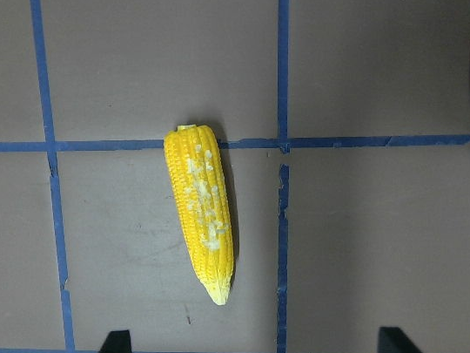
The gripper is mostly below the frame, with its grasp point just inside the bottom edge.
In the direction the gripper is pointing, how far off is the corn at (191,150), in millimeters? Roughly 212 millimeters.
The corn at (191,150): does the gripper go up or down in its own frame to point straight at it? Shift up.
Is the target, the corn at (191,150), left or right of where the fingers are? It's left for the corn at (191,150).
